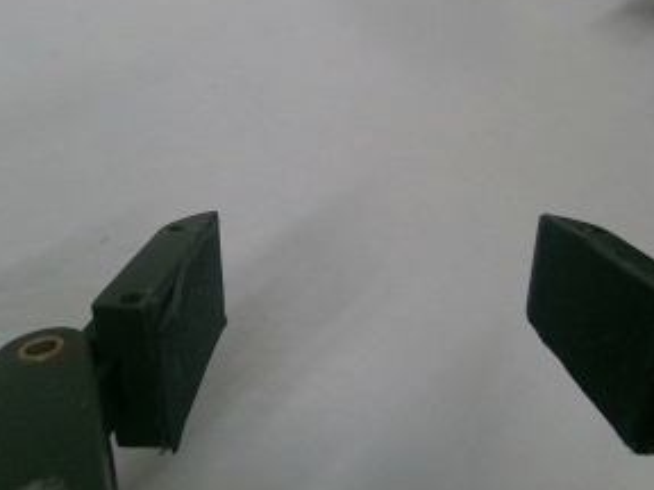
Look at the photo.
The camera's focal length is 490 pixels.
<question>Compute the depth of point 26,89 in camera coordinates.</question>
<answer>14.4 cm.</answer>
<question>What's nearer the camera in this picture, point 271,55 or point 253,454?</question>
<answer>Point 253,454 is the nearer one.</answer>
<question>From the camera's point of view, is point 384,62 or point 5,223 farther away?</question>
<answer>Point 384,62 is farther.</answer>
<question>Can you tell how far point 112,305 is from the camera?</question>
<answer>It's 6.8 cm away.</answer>
